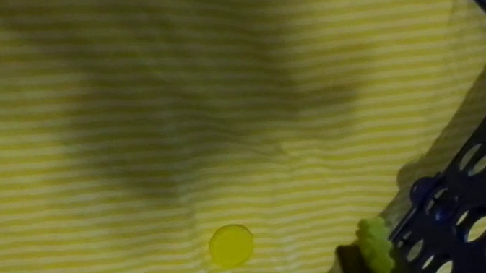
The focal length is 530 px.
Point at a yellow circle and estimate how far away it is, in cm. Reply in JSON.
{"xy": [232, 239], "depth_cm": 37.0}
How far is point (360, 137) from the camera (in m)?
0.364
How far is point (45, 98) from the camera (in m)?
0.306
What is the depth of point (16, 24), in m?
0.287
